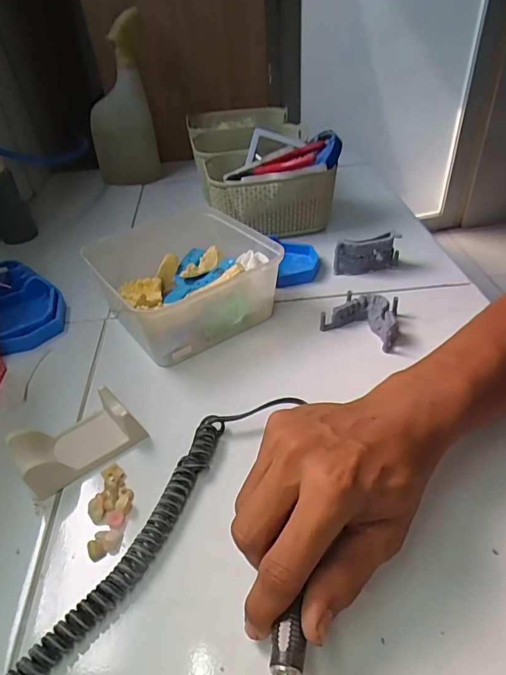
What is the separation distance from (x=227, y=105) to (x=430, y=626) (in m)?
0.857

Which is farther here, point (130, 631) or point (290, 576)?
point (130, 631)

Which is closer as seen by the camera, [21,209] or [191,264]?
[191,264]

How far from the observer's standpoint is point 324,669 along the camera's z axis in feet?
0.768

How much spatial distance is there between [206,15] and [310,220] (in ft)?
1.174

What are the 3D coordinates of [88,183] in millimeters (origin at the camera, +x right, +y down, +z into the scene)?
(-287, -269, 797)

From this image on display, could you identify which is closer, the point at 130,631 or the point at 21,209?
the point at 130,631

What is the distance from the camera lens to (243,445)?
349 millimetres

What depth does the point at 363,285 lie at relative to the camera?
51.2 cm

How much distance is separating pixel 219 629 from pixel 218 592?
1.9cm

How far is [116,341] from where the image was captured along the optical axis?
460mm

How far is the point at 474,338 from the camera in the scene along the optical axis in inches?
13.05

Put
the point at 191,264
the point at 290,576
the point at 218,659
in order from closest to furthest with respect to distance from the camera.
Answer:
the point at 290,576
the point at 218,659
the point at 191,264

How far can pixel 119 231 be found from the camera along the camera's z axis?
71.9 cm

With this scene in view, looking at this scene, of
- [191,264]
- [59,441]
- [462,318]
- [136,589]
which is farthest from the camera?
[191,264]

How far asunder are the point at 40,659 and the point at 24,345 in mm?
292

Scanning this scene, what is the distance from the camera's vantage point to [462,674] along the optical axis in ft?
0.758

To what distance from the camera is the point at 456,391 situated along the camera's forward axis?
29.3cm

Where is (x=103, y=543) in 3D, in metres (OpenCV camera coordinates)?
(-0.097, 0.134, 0.289)

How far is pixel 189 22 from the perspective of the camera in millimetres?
703

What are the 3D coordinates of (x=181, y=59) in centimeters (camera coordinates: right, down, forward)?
(-11.9, -45.8, 76.4)

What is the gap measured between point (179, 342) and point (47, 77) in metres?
0.597

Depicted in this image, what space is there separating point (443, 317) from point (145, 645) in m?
0.375
